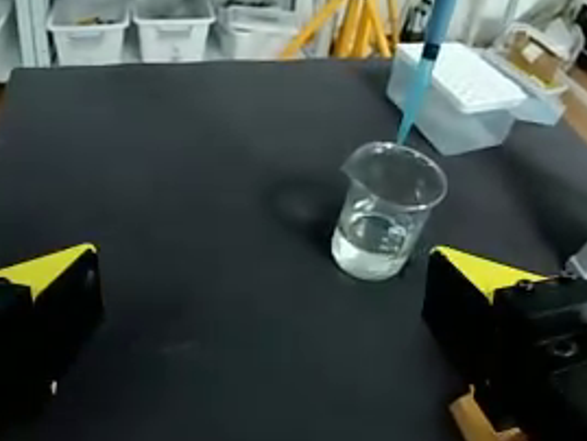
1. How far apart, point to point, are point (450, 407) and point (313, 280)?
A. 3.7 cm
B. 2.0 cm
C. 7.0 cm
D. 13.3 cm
D
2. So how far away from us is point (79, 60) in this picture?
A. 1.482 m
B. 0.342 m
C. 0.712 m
A
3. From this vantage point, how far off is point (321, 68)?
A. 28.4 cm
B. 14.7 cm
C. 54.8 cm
C
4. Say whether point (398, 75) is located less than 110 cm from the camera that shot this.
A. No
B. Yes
B
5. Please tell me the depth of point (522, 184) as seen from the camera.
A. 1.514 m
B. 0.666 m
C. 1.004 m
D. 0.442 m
D
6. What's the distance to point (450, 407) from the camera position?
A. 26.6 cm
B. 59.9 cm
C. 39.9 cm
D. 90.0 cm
A
